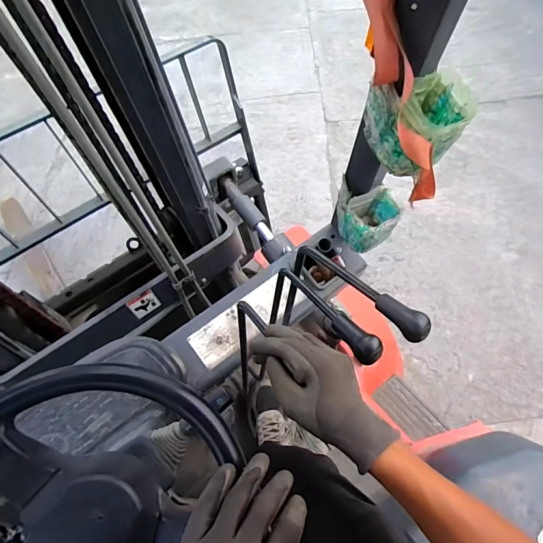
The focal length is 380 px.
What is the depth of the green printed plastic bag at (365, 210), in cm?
72.5
